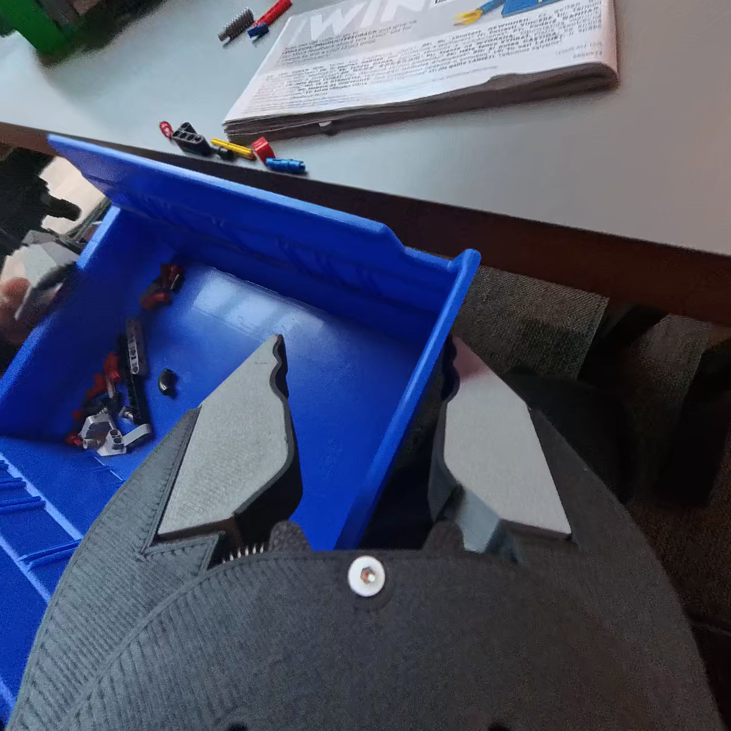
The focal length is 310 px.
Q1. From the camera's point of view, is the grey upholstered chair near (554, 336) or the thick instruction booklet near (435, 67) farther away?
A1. the grey upholstered chair

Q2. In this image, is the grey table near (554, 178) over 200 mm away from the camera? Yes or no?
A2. No.

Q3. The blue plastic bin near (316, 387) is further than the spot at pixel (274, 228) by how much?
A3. Approximately 45 mm.

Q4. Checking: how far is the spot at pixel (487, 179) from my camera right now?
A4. About 126 mm.

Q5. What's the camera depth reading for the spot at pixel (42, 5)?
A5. Approximately 312 mm.

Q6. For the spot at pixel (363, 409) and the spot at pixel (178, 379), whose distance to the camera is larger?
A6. I think the spot at pixel (178, 379).

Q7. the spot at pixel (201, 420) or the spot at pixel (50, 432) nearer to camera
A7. The spot at pixel (201, 420) is closer.

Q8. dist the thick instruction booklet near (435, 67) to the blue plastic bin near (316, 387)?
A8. ~179 mm

